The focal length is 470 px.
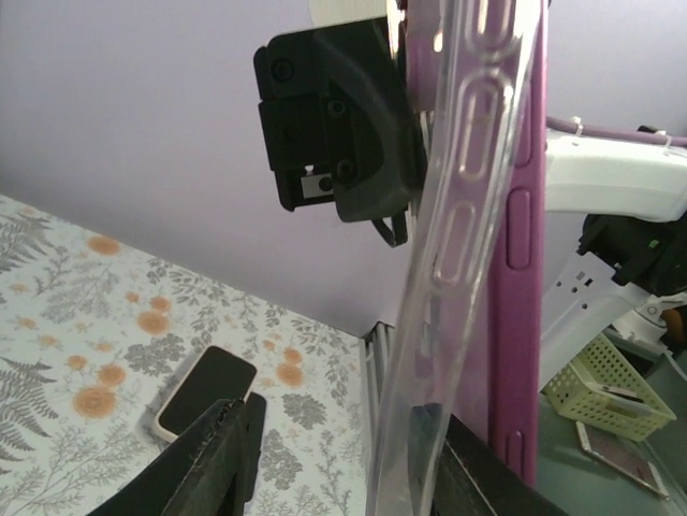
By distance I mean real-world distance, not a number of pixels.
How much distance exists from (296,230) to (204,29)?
1.066 ft

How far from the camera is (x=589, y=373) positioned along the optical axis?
41.23 inches

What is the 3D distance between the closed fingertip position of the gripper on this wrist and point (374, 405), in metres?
0.601

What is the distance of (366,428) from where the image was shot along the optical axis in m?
0.622

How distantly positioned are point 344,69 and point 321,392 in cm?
56.3

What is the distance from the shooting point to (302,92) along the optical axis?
0.524 ft

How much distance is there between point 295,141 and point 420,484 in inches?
4.94

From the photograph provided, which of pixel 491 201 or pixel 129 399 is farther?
pixel 129 399

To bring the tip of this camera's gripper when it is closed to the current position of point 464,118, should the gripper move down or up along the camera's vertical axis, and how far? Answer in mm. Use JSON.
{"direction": "up", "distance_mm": 53}

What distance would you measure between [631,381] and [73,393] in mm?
986

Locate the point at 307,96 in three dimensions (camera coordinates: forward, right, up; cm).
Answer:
(16.1, -1.3, 5.6)

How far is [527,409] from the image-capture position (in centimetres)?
8.2

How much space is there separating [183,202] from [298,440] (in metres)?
0.414

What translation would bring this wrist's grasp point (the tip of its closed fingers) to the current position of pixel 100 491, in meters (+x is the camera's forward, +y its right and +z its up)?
(0.306, -0.214, -0.174)

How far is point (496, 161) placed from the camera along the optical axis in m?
0.066

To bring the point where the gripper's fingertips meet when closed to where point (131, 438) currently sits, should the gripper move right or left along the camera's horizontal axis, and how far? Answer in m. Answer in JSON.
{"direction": "left", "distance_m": 0.211}

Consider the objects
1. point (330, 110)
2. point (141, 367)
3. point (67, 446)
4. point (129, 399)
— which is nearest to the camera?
point (330, 110)

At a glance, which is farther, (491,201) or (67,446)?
(67,446)

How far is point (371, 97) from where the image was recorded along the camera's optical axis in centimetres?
12.1

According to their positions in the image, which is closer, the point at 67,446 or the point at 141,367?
the point at 67,446

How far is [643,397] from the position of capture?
2.997 feet

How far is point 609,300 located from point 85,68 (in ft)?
2.362

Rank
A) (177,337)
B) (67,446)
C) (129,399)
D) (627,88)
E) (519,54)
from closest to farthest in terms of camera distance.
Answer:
(519,54) < (67,446) < (129,399) < (177,337) < (627,88)

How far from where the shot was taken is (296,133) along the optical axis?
0.169 m

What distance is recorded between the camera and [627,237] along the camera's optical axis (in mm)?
430

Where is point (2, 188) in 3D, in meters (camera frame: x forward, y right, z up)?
(0.723, -0.556, 0.113)

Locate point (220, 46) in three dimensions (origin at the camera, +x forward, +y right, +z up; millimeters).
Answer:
(638, -172, 295)
